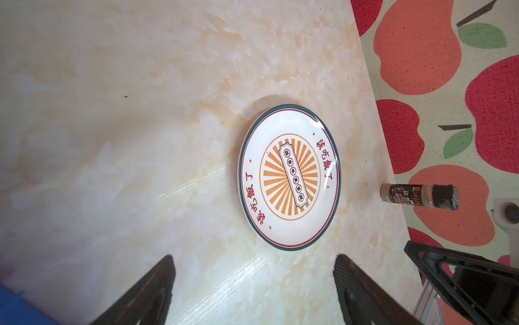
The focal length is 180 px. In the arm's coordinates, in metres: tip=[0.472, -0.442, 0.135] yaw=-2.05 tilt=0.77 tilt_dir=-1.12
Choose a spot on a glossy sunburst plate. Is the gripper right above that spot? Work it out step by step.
Glossy sunburst plate: at (289, 166)
Spot straight below the gripper: (199, 223)
Error right in the image ≈ 0.119 m
Error up in the image ≈ 0.061 m
Image right, in the arm's axes = (cos(yaw), sin(yaw)) = (cos(-2.05), sin(-2.05)) = (-0.461, -0.887)
Image up, in the arm's axes = (-sin(yaw), cos(yaw)) = (0.887, -0.461)
Move = error right * image right + error up * image up = 0.119 * (-0.461, -0.887) + 0.061 * (0.887, -0.461) = (-0.001, -0.134) m
Target = tip + move = (0.472, -0.442) + (-0.001, -0.134) = (0.471, -0.576) m
Distance to move = sqrt((-0.001)^2 + (-0.134)^2) = 0.134 m
Lined up (within 0.02 m)? 0.134 >= 0.02, so no
